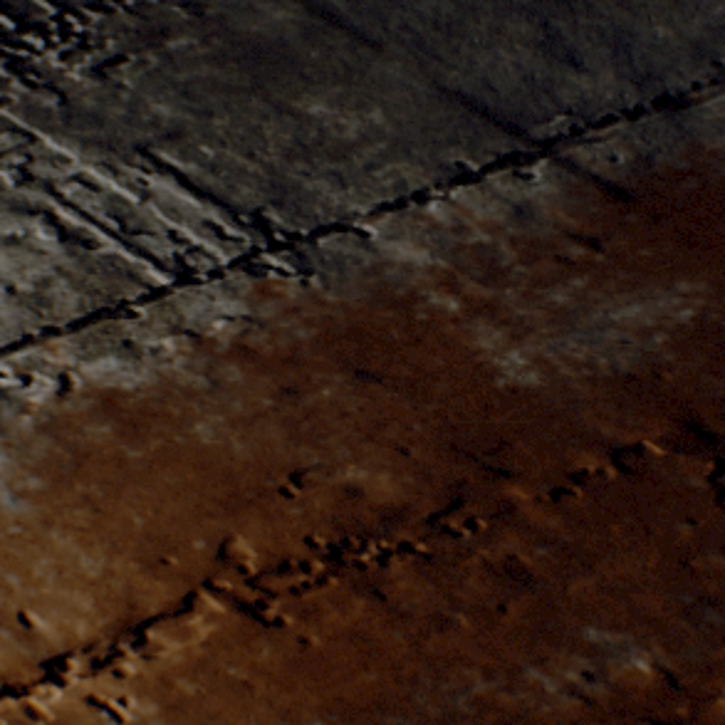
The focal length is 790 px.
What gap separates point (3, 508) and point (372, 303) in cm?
36

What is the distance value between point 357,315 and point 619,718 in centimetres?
39

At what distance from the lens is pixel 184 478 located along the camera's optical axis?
0.72 meters

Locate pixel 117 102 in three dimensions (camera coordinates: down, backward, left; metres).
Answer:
(-0.24, -0.74, 0.22)

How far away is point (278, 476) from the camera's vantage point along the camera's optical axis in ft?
2.30

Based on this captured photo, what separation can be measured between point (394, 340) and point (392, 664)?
10.5 inches

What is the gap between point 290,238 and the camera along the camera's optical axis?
71cm

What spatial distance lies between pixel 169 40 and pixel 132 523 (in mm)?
432

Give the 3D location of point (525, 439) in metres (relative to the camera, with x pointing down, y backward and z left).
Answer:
(0.06, -0.66, -0.14)

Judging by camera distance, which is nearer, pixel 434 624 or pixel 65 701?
pixel 434 624

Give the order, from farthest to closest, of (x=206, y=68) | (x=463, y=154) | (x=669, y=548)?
(x=206, y=68)
(x=463, y=154)
(x=669, y=548)

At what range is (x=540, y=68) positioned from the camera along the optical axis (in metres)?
0.67

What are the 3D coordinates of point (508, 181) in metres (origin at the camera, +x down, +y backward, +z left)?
(-0.16, -0.67, -0.13)

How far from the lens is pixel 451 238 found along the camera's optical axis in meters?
0.68

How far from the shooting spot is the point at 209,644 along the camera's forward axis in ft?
2.32

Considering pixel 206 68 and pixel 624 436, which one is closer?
pixel 624 436

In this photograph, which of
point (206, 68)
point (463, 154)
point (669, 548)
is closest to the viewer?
point (669, 548)

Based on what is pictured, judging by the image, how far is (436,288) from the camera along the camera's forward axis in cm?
68

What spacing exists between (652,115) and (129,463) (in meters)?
0.55

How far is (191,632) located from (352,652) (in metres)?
0.14

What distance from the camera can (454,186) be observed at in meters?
0.68

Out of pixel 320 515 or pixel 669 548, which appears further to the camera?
pixel 320 515

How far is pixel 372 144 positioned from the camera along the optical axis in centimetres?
70
